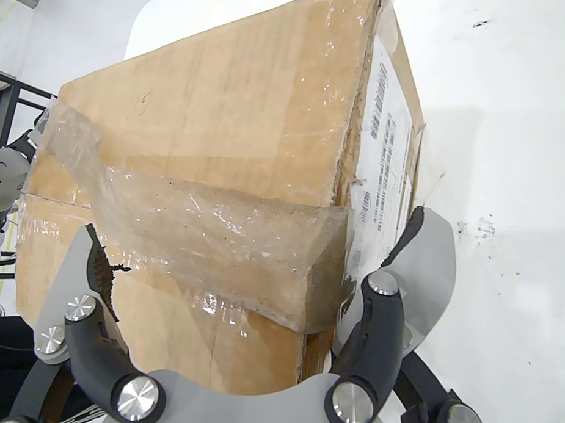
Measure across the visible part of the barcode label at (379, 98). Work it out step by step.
Actual size ≈ 3.3 cm
Opposite edges: (373, 138), (384, 65)
Size in the image = √((384 - 373)² + (138 - 65)²) = 74 px
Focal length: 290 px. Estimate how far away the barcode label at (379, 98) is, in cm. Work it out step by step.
Depth = focal length × actual size / size in the image = 290 × 3.3 / 74 = 12.9 cm
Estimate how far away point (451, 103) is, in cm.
22.6
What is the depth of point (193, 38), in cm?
17.5
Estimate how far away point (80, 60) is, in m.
2.363
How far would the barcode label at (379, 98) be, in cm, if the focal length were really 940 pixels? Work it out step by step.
Depth = focal length × actual size / size in the image = 940 × 3.3 / 74 = 41.9 cm
